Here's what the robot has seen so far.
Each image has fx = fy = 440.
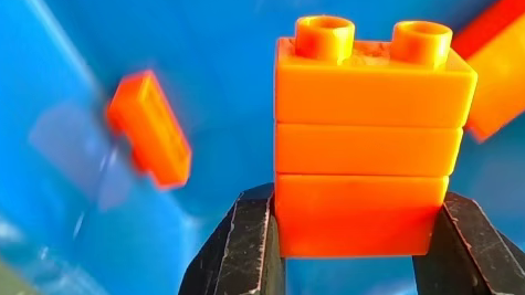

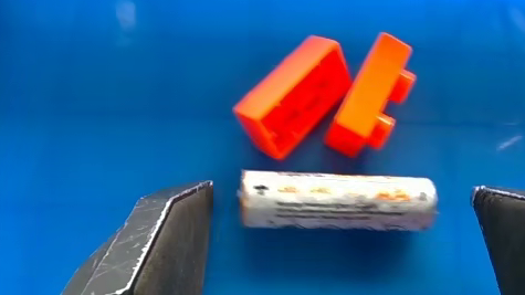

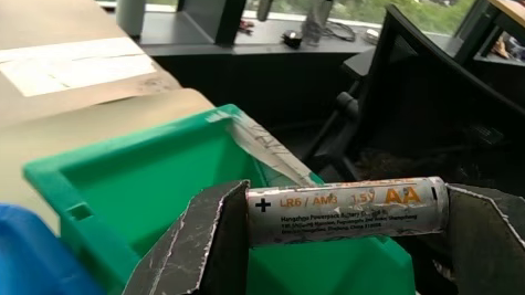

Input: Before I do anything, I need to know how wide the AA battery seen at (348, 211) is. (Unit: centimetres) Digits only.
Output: 1.3
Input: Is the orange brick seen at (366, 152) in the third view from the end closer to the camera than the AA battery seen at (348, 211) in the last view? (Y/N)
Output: Y
